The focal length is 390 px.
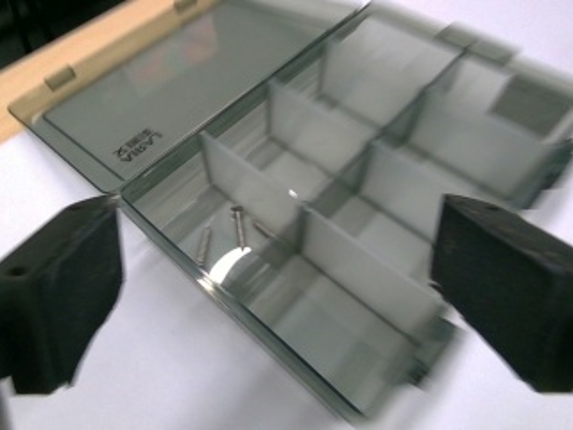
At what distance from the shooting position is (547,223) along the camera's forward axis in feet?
0.690

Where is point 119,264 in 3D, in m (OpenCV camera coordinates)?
(-0.040, 0.012, 0.090)

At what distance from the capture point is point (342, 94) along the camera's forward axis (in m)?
0.238

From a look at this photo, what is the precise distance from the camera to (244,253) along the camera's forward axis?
0.192 m

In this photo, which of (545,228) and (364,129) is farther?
(364,129)

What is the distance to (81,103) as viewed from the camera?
0.242m

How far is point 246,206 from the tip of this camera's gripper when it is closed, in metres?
0.092

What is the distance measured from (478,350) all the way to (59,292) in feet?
0.556

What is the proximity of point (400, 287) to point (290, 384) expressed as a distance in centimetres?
6.0

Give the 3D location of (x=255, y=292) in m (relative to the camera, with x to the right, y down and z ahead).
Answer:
(-0.015, 0.036, 0.182)

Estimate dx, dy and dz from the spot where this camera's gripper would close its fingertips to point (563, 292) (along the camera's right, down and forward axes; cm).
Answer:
(4.7, 1.1, -4.2)

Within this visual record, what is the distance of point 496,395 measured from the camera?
0.165 m

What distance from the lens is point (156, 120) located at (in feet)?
0.773

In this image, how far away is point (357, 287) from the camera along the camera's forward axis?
17.4 centimetres

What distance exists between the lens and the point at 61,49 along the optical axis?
0.292m

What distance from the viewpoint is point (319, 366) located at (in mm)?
166

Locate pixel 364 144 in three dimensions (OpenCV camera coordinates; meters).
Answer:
(0.035, -0.032, 0.180)

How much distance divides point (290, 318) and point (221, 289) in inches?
1.97

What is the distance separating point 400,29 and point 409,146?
0.071m

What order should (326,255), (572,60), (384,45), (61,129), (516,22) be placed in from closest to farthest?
(326,255) < (61,129) < (384,45) < (572,60) < (516,22)

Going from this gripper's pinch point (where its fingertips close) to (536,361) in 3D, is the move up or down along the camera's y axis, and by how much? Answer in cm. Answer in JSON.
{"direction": "down", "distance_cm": 2.5}

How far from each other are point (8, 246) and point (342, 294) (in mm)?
173

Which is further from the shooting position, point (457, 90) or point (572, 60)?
point (572, 60)

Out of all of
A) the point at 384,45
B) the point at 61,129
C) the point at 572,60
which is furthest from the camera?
the point at 572,60

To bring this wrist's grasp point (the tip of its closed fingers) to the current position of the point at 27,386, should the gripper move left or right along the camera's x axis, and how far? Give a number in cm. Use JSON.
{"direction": "left", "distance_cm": 4.5}

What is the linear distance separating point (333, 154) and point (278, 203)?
0.050 meters

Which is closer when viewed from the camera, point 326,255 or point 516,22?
point 326,255
